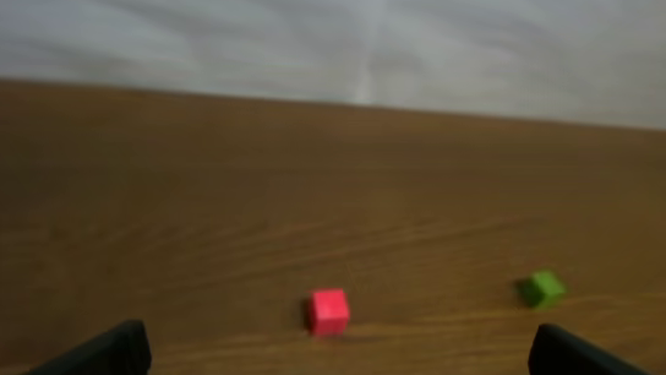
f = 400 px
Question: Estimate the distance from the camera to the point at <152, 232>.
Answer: Approx. 36.5 cm.

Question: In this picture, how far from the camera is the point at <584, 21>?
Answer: Approx. 64.3 cm.

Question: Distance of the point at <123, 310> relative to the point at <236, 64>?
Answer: Approx. 37.2 cm.

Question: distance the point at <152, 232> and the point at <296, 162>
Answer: Approx. 19.1 cm.

